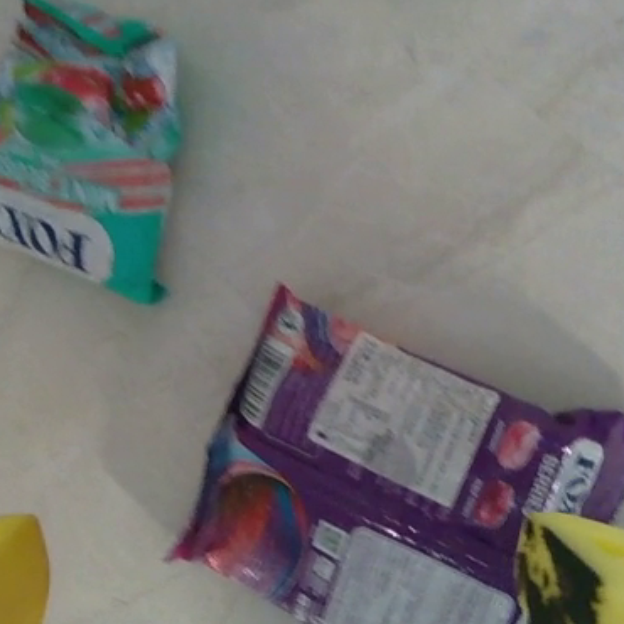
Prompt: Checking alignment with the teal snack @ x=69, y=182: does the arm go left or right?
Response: left

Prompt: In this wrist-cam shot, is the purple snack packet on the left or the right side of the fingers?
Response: right

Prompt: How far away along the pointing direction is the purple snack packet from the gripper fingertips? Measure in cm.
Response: 13.1 centimetres

